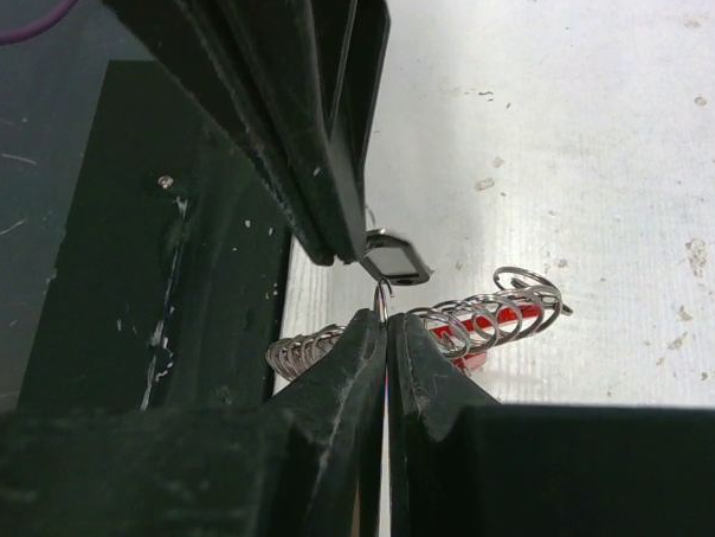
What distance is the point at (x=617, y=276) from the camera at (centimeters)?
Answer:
Somewhere near 27.1 cm.
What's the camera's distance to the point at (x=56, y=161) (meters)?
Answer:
Its depth is about 0.331 m.
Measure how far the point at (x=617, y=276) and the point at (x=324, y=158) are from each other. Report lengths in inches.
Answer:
The distance is about 8.3 in.
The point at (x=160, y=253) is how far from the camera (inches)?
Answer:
Close to 12.0 in.
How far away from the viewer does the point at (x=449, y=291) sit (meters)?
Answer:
Its depth is about 0.280 m.
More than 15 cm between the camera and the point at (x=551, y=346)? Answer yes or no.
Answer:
yes
